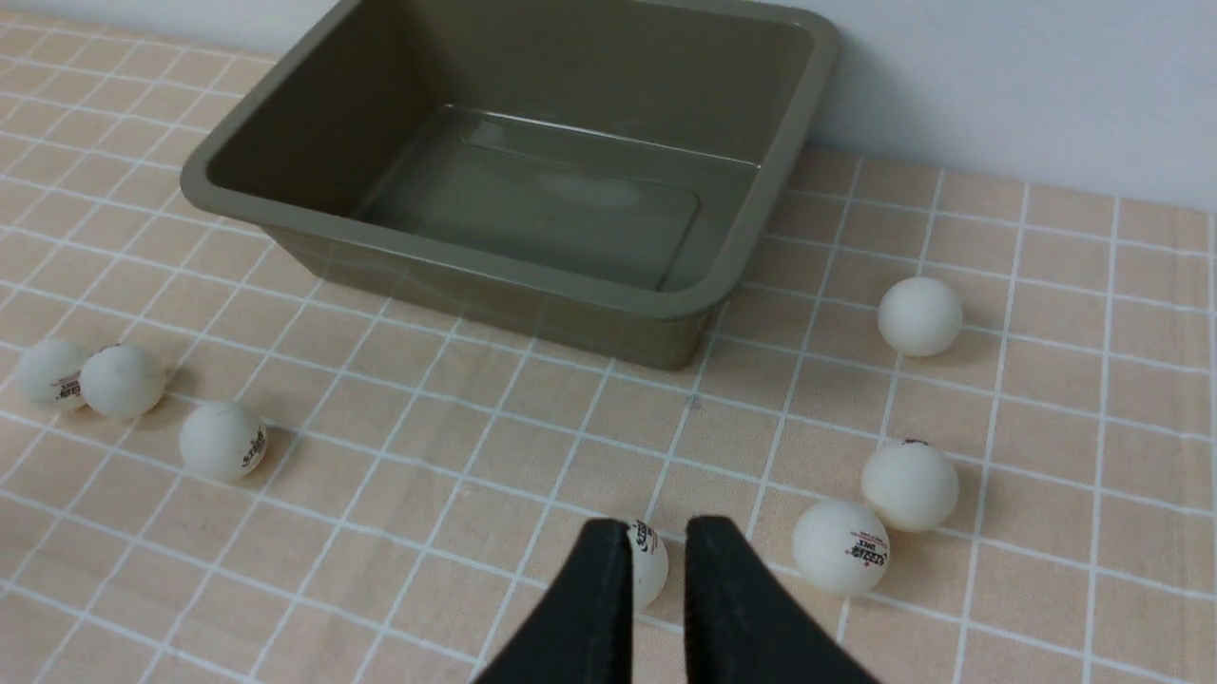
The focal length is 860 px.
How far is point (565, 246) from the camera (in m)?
0.52
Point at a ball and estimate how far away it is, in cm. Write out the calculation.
Position in the image: (918, 307)
Endpoints: (878, 316), (962, 316)
Size in pixels = 962 - 878 = 84 px
Physical size ≈ 4.0 cm
Distance = focal length · physical size / size in pixels = 860 · 4.0 / 84 = 41.0 cm
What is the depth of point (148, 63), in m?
0.68
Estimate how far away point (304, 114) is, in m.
0.51
